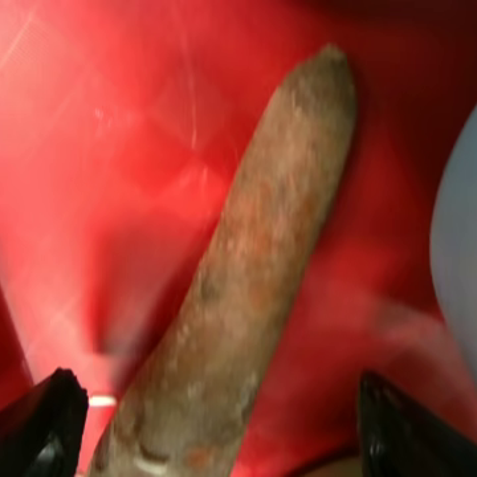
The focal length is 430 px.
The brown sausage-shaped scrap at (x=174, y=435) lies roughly 0.6 inches from the fingertips.
